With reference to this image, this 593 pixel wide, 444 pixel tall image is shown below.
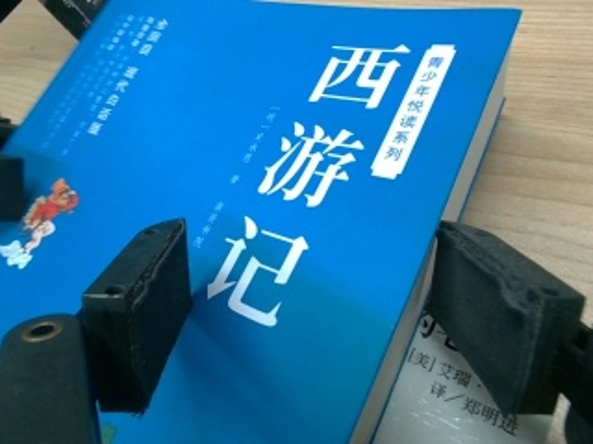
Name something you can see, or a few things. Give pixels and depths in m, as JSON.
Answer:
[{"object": "cover", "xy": [256, 139], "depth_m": 0.108}, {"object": "white-covered book", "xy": [441, 407], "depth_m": 0.103}]

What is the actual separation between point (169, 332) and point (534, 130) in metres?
0.135

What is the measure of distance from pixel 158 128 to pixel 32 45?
334 mm

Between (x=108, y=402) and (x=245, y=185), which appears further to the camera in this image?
(x=245, y=185)

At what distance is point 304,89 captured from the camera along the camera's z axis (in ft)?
0.363

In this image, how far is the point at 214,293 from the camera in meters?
0.090

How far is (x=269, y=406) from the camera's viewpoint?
0.075 m

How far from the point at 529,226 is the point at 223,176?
9.5 cm

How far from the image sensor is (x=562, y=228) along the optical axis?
0.124 m

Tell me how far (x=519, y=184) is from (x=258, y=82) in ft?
0.297

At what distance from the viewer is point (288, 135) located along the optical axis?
104 mm

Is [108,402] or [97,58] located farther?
[97,58]

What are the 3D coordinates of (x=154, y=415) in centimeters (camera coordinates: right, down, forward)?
(-2.9, 3.9, 8.0)

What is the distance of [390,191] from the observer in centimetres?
8.7

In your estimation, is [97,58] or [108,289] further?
[97,58]

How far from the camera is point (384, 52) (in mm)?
105

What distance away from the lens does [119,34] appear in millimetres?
175

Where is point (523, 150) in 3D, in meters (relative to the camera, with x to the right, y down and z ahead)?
(0.077, -0.024, 0.139)
